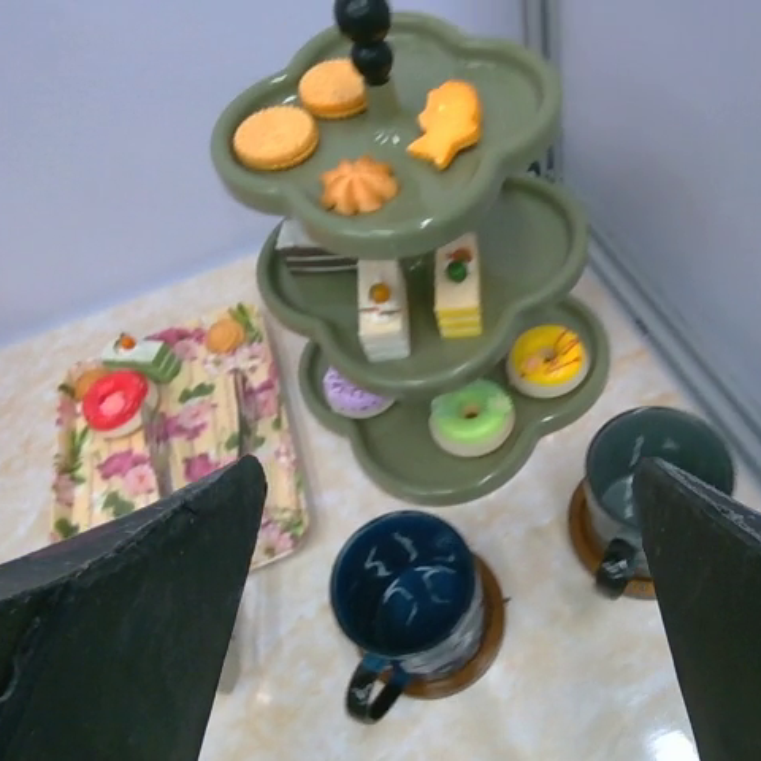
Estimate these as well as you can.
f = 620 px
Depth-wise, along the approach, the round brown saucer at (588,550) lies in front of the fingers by 12 centimetres.
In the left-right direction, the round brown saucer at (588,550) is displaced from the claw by 9 centimetres to the right.
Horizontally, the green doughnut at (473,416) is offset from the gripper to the right.
